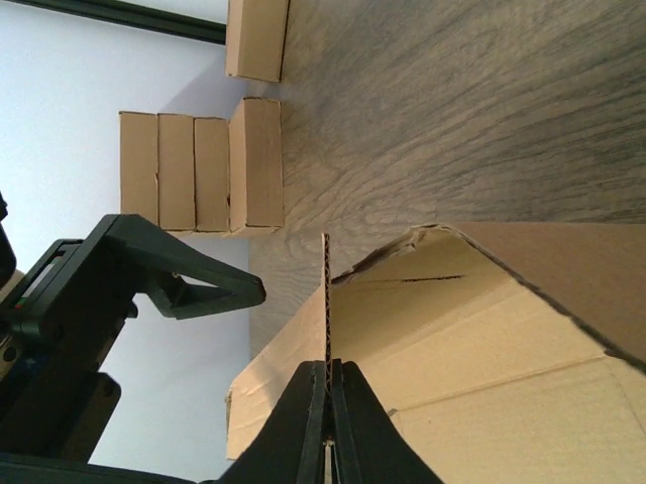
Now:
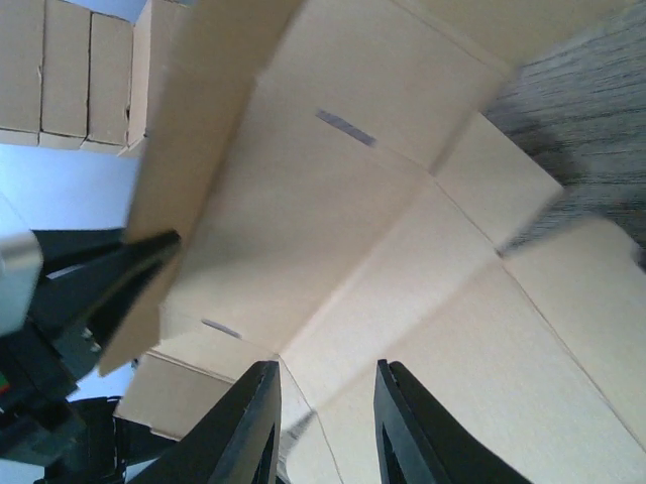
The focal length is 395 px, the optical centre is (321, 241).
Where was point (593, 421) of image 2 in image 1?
out of view
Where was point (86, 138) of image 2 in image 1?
[195, 229]
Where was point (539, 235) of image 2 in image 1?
out of view
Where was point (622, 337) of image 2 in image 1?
out of view
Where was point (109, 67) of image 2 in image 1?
[210, 163]
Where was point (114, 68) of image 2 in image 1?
[215, 163]
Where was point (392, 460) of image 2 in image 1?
on the gripper
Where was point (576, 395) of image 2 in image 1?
out of view
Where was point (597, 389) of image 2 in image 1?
out of view
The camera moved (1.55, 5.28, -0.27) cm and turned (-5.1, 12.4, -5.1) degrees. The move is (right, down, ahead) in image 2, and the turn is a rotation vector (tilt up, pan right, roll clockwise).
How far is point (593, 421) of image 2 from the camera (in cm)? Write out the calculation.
Same point in image 1: out of view, so can't triangulate
Depth ~ 14.2 cm
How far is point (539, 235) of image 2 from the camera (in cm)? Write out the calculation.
Same point in image 1: out of view, so can't triangulate
Depth ~ 15.9 cm
